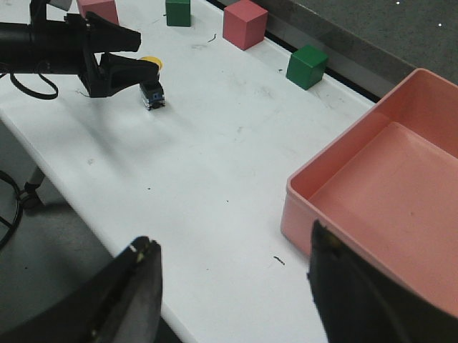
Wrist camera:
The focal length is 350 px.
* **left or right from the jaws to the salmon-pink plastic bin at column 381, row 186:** Right.
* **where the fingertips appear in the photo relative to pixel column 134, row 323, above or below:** Above.
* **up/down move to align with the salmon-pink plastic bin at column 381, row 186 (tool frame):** Down by 13.5 centimeters.
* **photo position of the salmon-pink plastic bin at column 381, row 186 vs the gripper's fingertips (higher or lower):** Higher.
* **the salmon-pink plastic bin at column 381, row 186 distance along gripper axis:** 36.1 centimeters.
